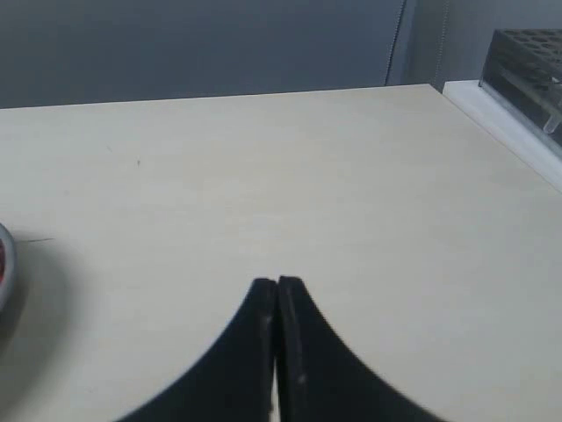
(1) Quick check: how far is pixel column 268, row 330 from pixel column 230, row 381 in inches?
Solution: 0.8 in
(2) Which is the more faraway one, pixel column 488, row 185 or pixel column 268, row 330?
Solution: pixel column 488, row 185
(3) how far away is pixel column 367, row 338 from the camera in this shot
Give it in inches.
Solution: 12.5 in
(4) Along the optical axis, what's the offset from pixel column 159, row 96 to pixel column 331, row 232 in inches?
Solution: -19.5 in
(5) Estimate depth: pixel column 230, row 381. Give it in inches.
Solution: 2.7 in
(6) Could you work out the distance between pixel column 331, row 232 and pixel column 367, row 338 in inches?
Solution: 4.6 in
